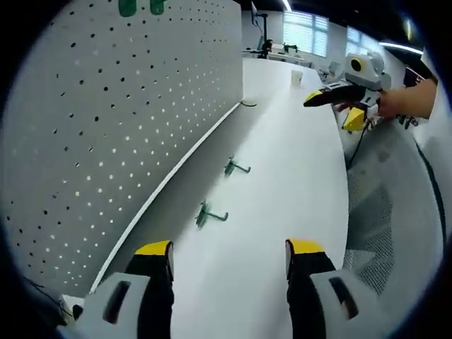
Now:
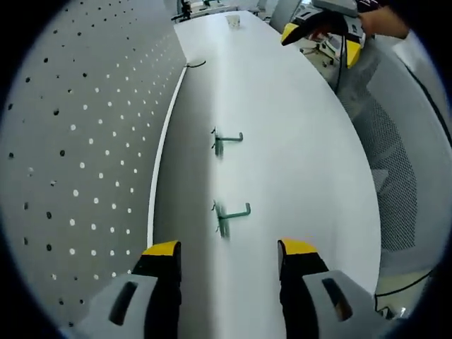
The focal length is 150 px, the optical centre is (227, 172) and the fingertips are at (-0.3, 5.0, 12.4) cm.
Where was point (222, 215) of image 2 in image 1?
[205, 211]
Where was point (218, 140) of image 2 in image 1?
[232, 164]
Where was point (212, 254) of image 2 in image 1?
[182, 234]
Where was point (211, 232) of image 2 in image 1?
[191, 217]
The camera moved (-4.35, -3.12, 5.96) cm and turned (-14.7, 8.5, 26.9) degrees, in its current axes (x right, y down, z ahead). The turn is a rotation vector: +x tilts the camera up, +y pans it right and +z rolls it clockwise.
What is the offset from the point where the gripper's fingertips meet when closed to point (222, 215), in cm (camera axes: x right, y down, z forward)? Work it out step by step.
Same point in image 1: (205, 211)
Lens distortion: small
Without the rotation = (205, 211) rotated by (14.7, -8.5, -26.9) degrees = (195, 184)
Shift in y = 184 - 215 = -31 px
Pixels from centre = 184 - 172 = 12 px
Depth = (focal length * move down - pixels from centre * move ahead) / shift = (150 * (-3.12) - 12 * 5.96) / (-31) = (-468 - 71.52) / (-31) = -539.52 / (-31) = 17.4 cm
Right of the camera ≈ -0.6 cm
Down from the camera ≈ 5.2 cm
From the fingertips = (right, down, depth) - fingertips = (-0.6, 5.2, 17.4) - (-0.3, 5.0, 12.4) = (-0.3, 0.2, 5.0) cm
Between the fingers? no
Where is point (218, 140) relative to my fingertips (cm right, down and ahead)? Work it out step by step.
Same point in image 1: (232, 164)
Lens distortion: small
Without the rotation = (232, 164) rotated by (14.7, -8.5, -26.9) degrees = (196, 129)
Shift in x = 196 - 218 = -22 px
Pixels from centre = 196 - 227 = -31 px
Depth = (focal length * move right - pixels from centre * move ahead) / shift = (150 * (-4.35) - (-31) * 5.96) / (-22) = (-652.5 - (-184.76)) / (-22) = -467.74 / (-22) = 21.3 cm
Right of the camera = (x - centre x) * depth / focal length = (218 - 227) * 21.3 / 150 = -1.3 cm
Down from the camera = (y - centre y) * depth / focal length = (140 - 172) * 21.3 / 150 = -4.5 cm
From the fingertips = (right, down, depth) - fingertips = (-1.3, -4.5, 21.3) - (-0.3, 5.0, 12.4) = (-1.0, -9.5, 8.9) cm
Between the fingers? no
